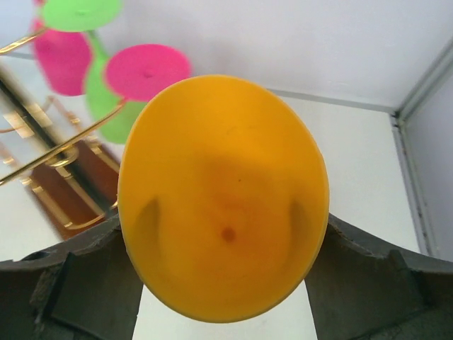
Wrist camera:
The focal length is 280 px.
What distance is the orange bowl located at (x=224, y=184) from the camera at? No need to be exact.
around 14cm
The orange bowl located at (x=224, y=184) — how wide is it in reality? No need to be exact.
around 7cm
